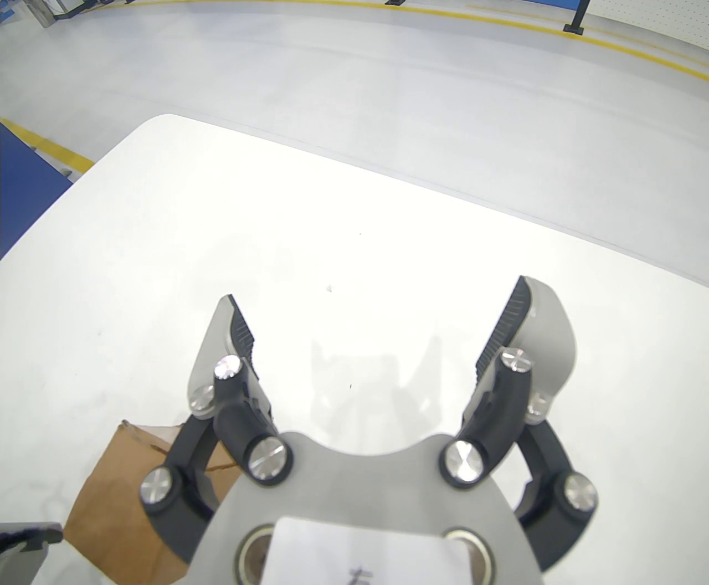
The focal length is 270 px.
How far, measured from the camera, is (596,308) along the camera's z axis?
0.273 metres

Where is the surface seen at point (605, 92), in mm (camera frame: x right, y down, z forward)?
(1425, -1080, 1480)

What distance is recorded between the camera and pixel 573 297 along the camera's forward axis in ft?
0.921

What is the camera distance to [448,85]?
1.602 metres

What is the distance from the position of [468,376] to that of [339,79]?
206.9cm

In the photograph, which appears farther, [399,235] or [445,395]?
[399,235]

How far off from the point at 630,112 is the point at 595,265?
1874 millimetres

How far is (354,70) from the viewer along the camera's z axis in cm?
177.8

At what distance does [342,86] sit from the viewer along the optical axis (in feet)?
5.571

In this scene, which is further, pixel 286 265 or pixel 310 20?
pixel 310 20

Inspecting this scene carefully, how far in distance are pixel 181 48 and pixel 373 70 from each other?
6.441 ft

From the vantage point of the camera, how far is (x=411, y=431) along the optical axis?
23.3 cm

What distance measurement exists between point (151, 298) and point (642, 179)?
1.839 meters

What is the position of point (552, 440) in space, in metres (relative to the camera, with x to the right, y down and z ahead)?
(0.051, 0.045, 0.069)

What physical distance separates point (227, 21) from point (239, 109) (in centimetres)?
167.8

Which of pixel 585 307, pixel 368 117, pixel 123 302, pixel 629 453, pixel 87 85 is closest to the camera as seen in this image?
pixel 629 453

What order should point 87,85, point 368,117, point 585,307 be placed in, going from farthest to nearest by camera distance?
point 87,85, point 368,117, point 585,307

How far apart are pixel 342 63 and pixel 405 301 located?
2.173m

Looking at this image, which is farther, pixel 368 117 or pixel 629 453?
pixel 368 117

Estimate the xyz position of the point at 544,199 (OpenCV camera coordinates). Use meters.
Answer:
(0.795, -0.334, 1.157)

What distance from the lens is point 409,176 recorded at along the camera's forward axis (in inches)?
50.40

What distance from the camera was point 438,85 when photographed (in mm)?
1612

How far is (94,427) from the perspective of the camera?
0.804ft
